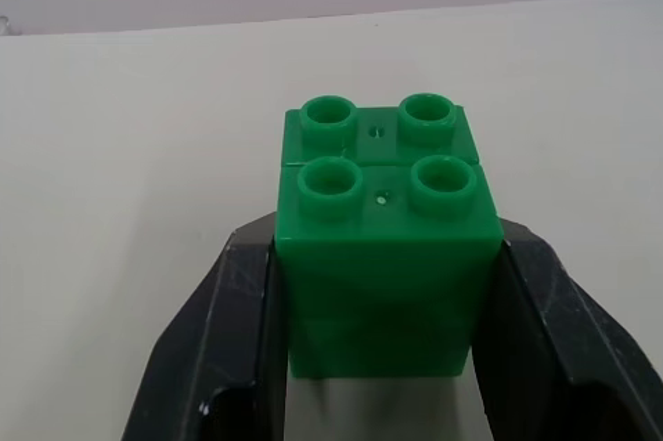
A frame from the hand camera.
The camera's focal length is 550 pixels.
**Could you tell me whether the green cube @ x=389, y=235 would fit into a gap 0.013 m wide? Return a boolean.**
false

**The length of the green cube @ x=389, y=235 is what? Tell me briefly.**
I'd guess 0.046 m.

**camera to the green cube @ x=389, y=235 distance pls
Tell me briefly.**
It's about 0.074 m away.

